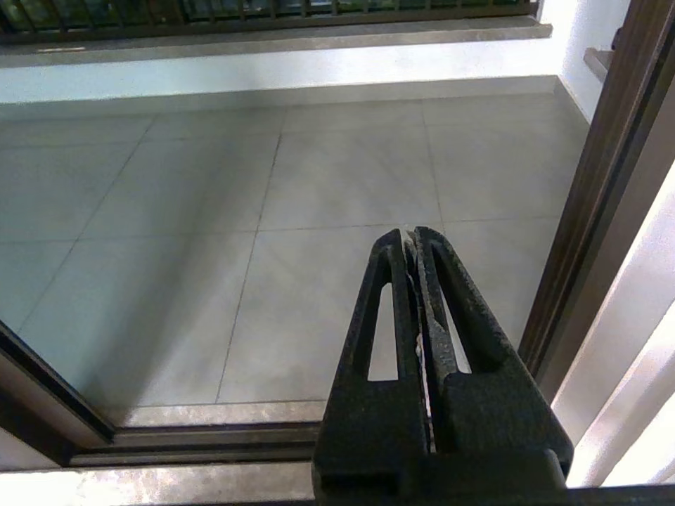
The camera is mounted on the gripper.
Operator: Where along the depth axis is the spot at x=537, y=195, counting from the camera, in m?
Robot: 1.433 metres.
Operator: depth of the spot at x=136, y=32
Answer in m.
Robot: I'd estimate 2.050 metres.
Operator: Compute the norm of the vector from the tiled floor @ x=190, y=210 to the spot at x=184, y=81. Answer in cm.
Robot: Estimated: 83.7 centimetres.
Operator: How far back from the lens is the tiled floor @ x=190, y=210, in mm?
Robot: Looks like 1563 millimetres.
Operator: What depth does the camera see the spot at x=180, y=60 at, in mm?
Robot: 2017 millimetres, roughly.
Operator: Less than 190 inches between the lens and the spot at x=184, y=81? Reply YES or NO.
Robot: YES
